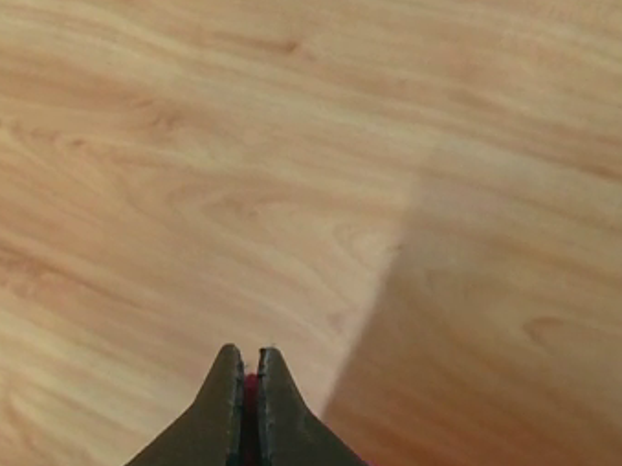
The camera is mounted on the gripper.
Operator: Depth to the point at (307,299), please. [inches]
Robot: 9.0
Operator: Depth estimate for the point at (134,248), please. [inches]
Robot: 9.8
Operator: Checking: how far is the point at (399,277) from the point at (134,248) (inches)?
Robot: 3.7
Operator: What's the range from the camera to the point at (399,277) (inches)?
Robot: 8.6
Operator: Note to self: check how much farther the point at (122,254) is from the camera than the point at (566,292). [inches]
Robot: 1.8
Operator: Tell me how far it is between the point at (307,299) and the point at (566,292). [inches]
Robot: 3.0
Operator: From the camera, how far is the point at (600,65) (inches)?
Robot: 7.9
